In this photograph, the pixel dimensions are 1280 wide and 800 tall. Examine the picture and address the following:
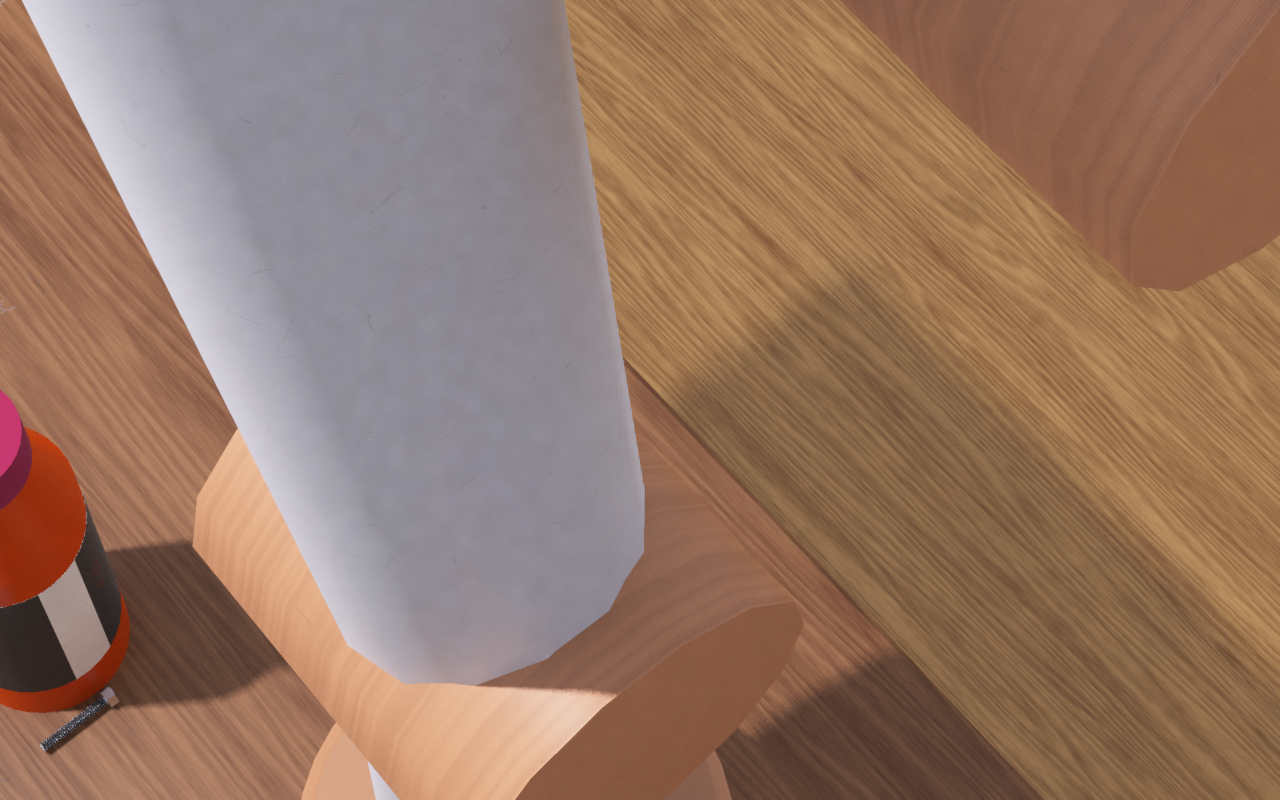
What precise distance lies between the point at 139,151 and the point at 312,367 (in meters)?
0.05

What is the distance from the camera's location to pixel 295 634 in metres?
0.51

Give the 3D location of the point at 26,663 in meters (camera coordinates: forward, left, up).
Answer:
(0.682, 0.152, -0.065)

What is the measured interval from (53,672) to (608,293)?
31.8 cm

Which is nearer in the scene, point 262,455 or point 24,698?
point 262,455

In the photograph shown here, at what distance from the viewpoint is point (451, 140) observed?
32.0cm

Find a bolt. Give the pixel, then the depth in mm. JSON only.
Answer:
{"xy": [81, 718], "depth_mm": 708}

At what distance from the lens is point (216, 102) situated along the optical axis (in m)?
0.30

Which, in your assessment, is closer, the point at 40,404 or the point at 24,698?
the point at 24,698

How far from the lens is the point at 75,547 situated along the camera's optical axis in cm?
65.4

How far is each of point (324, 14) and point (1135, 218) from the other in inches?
3.61

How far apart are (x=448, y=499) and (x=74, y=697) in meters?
0.33

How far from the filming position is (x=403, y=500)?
1.327ft

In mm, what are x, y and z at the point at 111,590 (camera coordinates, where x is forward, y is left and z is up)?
(695, 133, -48)

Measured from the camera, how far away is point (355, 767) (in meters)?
0.67

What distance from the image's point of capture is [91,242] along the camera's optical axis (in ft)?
2.54

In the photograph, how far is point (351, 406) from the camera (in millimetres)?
373

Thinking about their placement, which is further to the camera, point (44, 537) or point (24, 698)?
point (24, 698)
